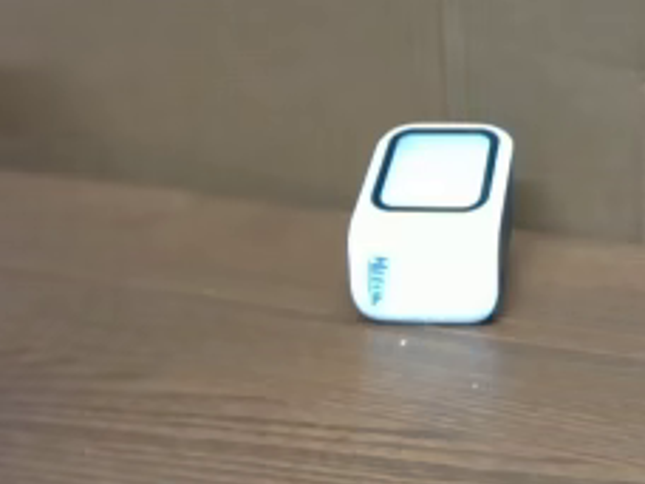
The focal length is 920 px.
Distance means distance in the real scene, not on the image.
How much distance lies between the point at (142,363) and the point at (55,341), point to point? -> 7.0 cm
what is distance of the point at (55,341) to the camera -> 59.1 cm
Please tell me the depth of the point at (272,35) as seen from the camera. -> 74.0 cm
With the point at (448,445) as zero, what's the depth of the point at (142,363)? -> 11.7 cm
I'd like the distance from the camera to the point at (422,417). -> 46.0 cm
